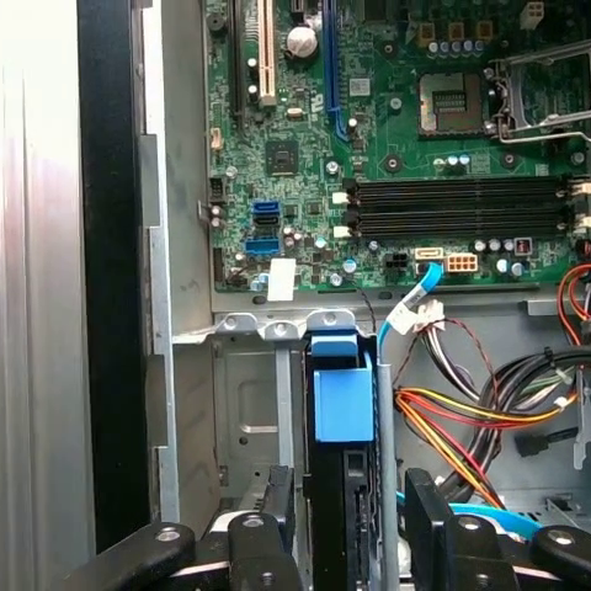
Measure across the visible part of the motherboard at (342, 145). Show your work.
Actual span ≈ 24.0 cm
Edges: (209, 145), (585, 145)
Span in pixels = 585 - 209 = 376 px
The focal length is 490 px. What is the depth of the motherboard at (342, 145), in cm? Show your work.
Distance from the camera = focal length * actual span / span in pixels = 490 * 24.0 / 376 = 31.3 cm
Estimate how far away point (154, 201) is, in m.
0.166
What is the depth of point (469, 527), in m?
0.113
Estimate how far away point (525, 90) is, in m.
0.306
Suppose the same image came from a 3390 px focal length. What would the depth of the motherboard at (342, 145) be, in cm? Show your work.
Distance from the camera = focal length * actual span / span in pixels = 3390 * 24.0 / 376 = 216.4 cm
